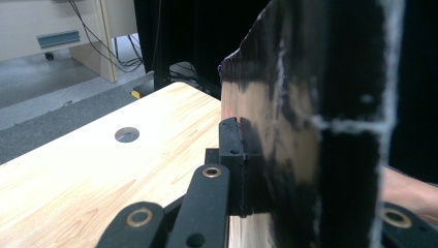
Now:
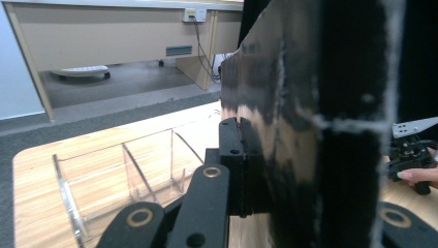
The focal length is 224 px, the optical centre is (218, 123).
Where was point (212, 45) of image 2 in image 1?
[107, 27]
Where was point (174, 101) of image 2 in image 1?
[73, 105]
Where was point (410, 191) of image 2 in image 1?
hidden
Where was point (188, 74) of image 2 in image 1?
[89, 66]
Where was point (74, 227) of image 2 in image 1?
out of view
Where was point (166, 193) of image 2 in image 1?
out of view
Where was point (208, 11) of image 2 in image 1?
out of view
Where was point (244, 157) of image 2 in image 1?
on the gripper
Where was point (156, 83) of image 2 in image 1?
[46, 83]
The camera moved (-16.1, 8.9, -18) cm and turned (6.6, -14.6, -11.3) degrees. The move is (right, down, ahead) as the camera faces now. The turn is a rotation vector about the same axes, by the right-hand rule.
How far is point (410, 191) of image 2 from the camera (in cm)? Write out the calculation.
Match in image 1: hidden, so can't triangulate
Depth ≈ 48.7 cm
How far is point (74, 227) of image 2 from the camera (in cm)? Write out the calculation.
Match in image 1: out of view, so can't triangulate
Depth ≈ 19.8 cm
